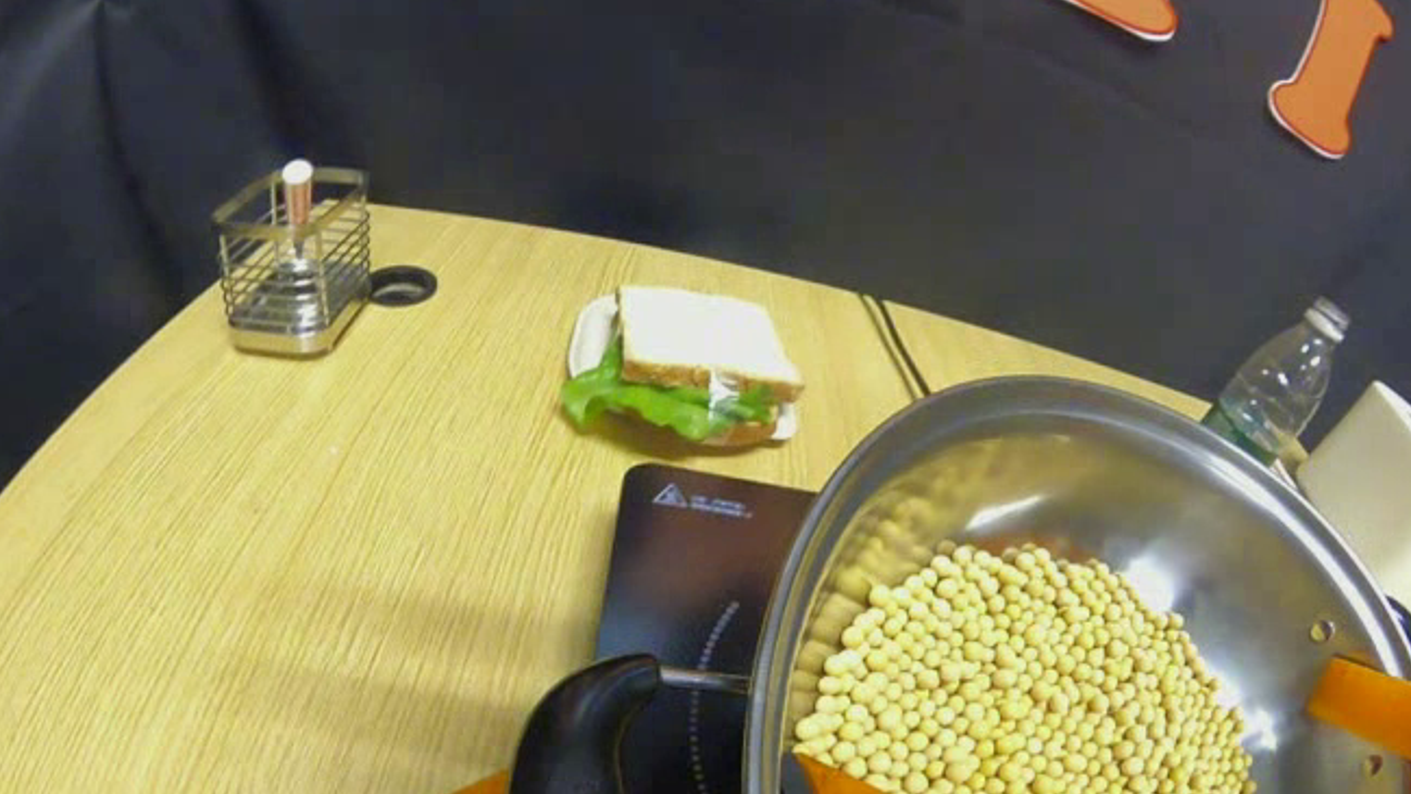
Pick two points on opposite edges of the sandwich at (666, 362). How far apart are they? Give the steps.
True size: about 14.6 cm
Edges: (570, 347), (800, 383)
Size in the image = sqrt((800 - 570)^2 + (383 - 347)^2) = 233 px
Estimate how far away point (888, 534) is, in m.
0.187
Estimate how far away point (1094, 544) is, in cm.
20.9
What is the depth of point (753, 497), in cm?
30.6
